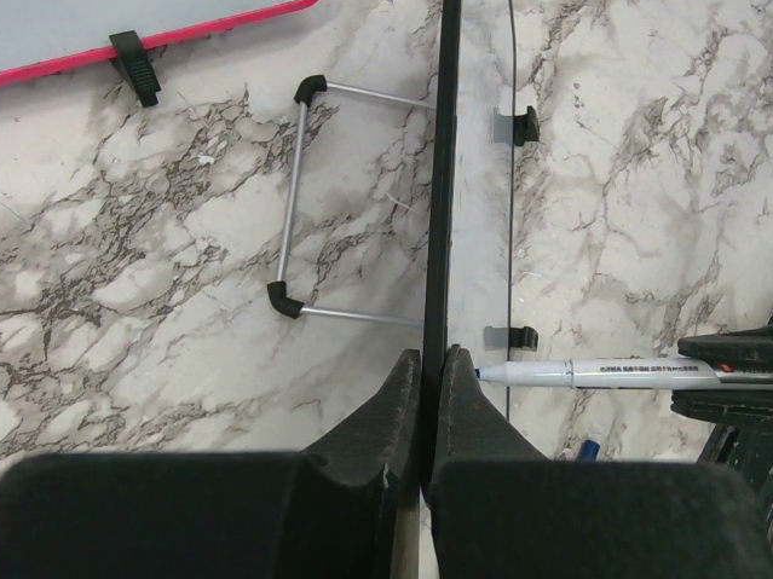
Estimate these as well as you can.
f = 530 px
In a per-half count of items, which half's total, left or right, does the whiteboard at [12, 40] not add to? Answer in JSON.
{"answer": "right"}
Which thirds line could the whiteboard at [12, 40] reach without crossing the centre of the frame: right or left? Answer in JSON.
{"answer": "left"}
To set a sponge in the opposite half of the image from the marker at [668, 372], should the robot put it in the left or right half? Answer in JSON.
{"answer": "left"}
